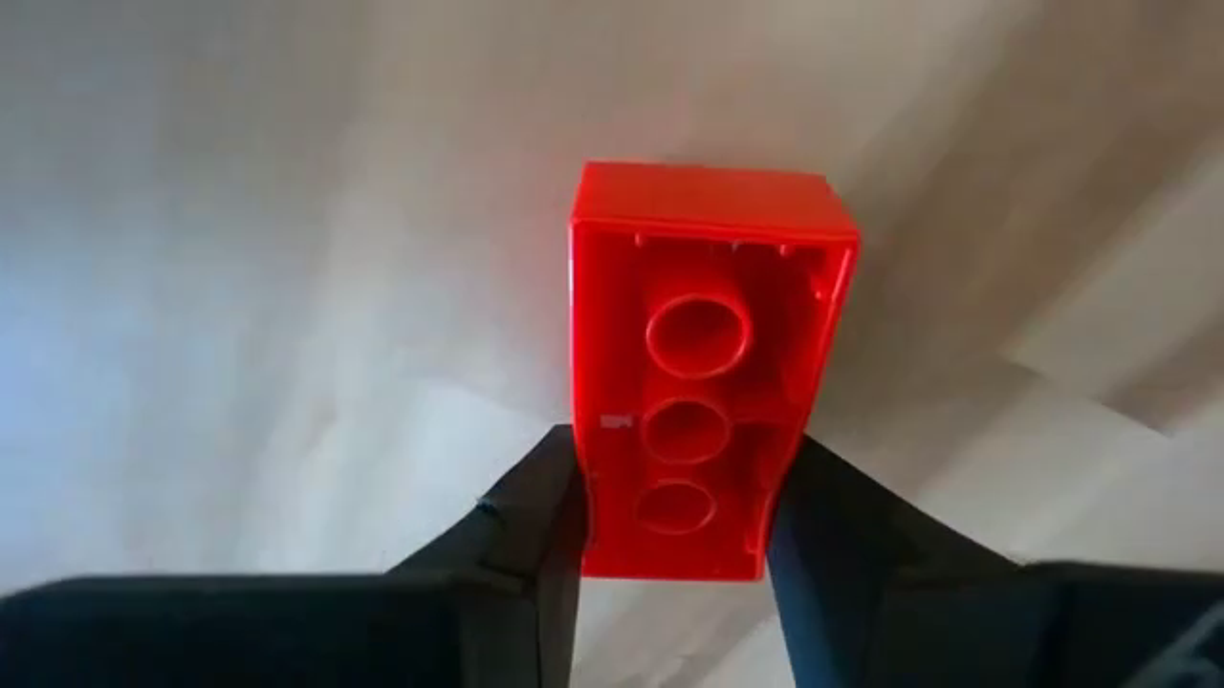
To grasp the red block @ column 712, row 249, the gripper must open about 0.031 meters.
The red block @ column 712, row 249 is at a depth of 0.075 meters.
